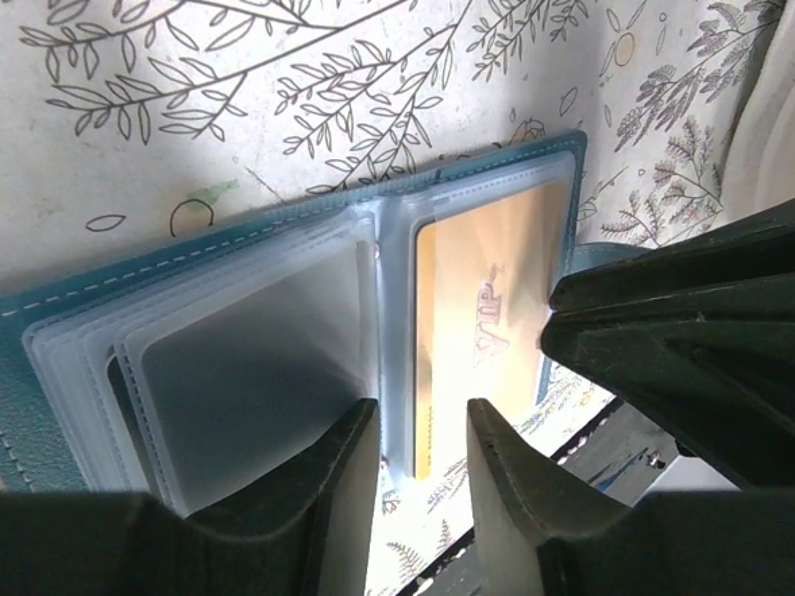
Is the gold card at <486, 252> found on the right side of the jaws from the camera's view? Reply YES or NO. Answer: YES
